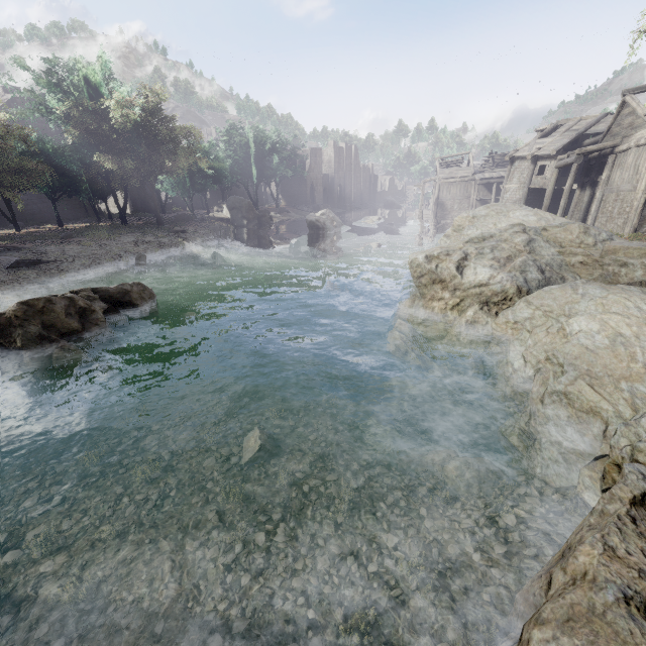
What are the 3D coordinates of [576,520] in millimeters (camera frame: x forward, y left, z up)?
(4668, -3669, -2852)

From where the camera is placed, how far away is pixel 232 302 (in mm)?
16281

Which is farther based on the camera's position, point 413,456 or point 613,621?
point 413,456

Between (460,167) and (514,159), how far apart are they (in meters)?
22.1

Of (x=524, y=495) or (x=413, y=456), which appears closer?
(x=524, y=495)

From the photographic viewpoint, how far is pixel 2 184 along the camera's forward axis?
1820cm

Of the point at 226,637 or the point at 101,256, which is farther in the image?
the point at 101,256

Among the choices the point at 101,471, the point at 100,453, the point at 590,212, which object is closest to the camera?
the point at 101,471

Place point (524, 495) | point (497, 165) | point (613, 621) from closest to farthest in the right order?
point (613, 621) → point (524, 495) → point (497, 165)

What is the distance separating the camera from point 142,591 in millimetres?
4281

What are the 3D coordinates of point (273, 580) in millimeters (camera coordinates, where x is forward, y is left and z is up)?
(4344, 672, -3468)

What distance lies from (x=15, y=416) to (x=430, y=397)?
10.9 metres

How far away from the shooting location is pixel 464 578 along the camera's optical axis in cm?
424

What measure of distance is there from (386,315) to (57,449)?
12.2 metres

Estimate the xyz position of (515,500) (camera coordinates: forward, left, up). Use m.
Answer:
(5.33, -3.17, -2.92)

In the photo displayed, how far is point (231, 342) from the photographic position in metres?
11.9

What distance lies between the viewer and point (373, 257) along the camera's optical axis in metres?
28.1

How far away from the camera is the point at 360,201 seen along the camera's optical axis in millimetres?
78562

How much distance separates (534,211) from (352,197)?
2410 inches

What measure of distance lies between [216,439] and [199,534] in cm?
215

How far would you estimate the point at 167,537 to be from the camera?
497cm

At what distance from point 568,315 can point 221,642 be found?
9354 mm

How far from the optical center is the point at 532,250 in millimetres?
11828
